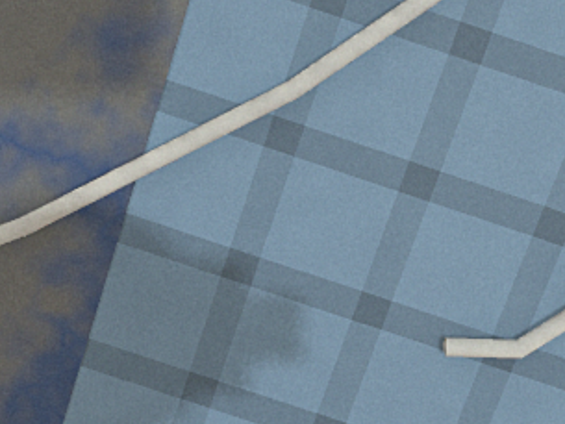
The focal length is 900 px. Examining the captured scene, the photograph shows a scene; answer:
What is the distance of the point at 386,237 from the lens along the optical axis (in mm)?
212

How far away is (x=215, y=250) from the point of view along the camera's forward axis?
0.703ft

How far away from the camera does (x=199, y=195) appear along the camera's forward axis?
0.212 m

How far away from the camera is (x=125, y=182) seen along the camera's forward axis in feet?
0.682

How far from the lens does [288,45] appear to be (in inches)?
8.04

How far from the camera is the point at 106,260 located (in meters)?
0.216

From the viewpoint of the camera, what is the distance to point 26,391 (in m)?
0.224

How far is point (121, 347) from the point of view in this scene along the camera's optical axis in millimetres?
220

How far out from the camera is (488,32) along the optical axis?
202mm

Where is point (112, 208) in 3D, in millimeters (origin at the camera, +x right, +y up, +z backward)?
(-41, 1, -214)
